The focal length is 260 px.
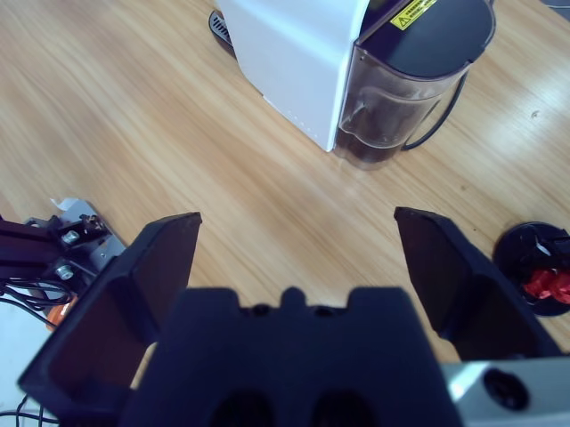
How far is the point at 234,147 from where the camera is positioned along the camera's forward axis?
14.20 inches

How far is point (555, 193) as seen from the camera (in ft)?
1.074

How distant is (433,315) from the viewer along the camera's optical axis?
0.316 feet

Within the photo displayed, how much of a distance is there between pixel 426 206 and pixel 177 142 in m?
0.341

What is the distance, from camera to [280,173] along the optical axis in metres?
0.351

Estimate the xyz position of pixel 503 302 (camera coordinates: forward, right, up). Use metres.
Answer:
(0.071, 0.057, -0.021)

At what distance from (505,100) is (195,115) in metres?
0.428

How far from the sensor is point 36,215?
35.6 centimetres

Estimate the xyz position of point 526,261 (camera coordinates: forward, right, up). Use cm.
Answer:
(29.9, 26.9, -4.1)

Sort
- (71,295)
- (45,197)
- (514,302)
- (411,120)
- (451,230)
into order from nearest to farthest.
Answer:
(514,302)
(451,230)
(411,120)
(71,295)
(45,197)

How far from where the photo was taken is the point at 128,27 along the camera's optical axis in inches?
16.07

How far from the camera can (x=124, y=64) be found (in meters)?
0.395

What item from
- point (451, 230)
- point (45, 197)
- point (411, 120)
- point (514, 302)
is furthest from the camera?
point (45, 197)

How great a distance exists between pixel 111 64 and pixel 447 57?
457 millimetres

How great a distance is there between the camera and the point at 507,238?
0.315 metres

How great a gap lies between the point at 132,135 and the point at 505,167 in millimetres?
504

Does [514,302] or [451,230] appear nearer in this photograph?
[514,302]

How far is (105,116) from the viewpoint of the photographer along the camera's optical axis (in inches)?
14.93

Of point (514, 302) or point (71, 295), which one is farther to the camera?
point (71, 295)

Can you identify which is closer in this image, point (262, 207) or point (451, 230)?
point (451, 230)

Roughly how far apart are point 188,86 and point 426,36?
322mm

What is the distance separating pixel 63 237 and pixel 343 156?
350 millimetres

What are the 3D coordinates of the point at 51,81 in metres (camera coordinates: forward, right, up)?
(0.397, -0.374, 0.225)
